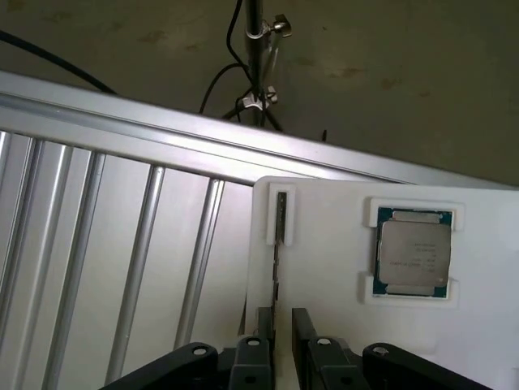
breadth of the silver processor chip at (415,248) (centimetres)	4.2
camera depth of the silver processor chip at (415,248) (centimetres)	18.9
